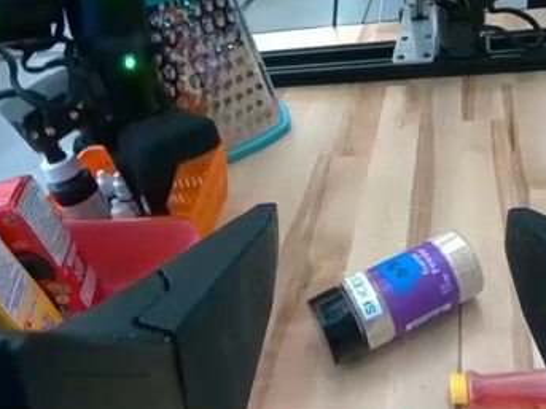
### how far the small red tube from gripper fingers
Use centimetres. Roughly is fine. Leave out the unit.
24

